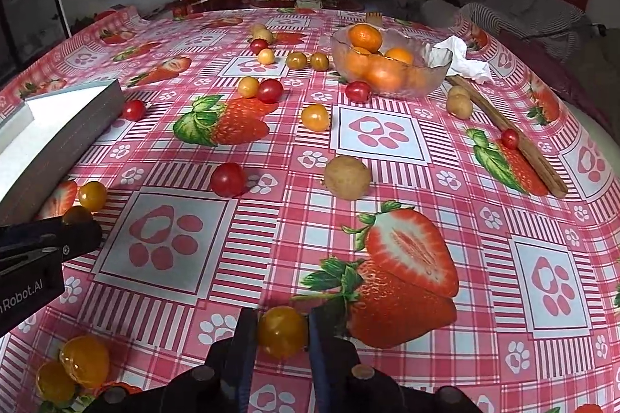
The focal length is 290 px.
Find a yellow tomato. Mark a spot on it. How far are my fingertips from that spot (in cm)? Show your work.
Where the fingertips would meet: at (282, 324), depth ≈ 12.9 cm
Yellow tomato: at (282, 331), depth ≈ 11.1 cm
Ahead = object depth - fingertip depth = 11.1 - 12.9 = -1.8 cm
Right of the fingertips ≈ 0.0 cm
Down from the fingertips ≈ -0.2 cm
Straight-line distance = √(ahead² + right² + down²) = √((-1.8)² + 0.0² + (-0.2)²) = 1.8 cm
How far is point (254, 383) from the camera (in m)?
0.113
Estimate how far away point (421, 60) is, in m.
0.255
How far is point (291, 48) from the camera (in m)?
0.324
